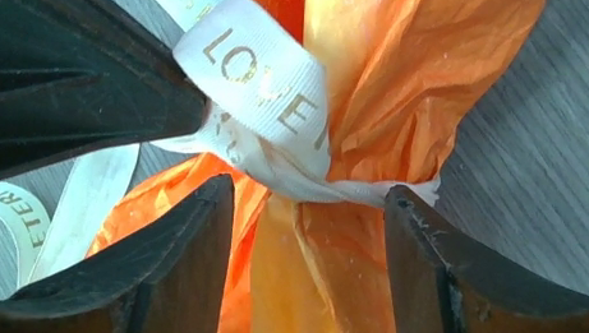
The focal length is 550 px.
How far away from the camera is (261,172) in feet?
0.476

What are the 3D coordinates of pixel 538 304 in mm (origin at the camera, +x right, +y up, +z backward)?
(29, -16, -65)

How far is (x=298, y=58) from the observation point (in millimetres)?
127

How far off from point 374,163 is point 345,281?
0.032m

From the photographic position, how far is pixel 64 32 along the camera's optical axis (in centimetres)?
12.3

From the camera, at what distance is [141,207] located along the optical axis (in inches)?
7.82

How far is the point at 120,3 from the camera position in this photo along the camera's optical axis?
244 mm

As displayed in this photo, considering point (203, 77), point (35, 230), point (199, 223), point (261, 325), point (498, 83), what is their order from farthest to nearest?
point (35, 230) > point (498, 83) > point (261, 325) > point (203, 77) > point (199, 223)

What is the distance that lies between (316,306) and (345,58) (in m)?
0.068

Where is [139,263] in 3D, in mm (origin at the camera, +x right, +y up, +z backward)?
(-24, -15, -88)

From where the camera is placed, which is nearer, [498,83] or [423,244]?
[423,244]

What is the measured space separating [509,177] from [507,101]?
0.026 meters

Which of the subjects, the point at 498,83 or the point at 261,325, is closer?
the point at 261,325

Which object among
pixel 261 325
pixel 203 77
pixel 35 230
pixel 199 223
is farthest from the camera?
pixel 35 230

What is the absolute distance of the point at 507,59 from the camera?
15.0 cm

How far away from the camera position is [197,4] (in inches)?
8.92

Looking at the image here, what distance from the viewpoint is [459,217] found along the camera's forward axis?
197 millimetres

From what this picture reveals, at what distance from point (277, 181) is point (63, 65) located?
59 mm

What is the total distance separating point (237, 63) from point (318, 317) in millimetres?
72

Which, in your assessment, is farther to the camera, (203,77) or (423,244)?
(203,77)

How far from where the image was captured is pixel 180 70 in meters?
0.150

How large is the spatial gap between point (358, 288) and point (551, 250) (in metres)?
0.079

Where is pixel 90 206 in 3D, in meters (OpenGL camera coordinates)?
(-0.097, -0.018, -0.267)
